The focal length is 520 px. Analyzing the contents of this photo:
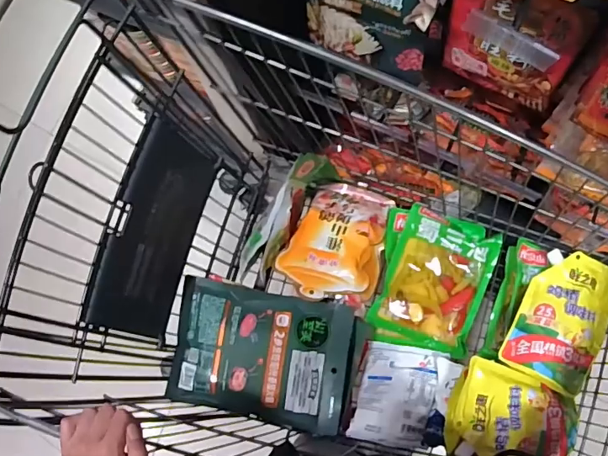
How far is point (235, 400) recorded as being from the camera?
0.689m

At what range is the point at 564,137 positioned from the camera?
57.9 cm

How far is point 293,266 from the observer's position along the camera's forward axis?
0.753m

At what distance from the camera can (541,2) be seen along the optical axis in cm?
52.1

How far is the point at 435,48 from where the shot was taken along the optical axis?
0.752 meters

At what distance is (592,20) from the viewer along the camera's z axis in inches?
19.83

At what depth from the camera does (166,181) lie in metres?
0.648

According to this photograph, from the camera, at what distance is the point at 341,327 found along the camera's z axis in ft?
2.343

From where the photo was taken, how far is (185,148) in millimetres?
668
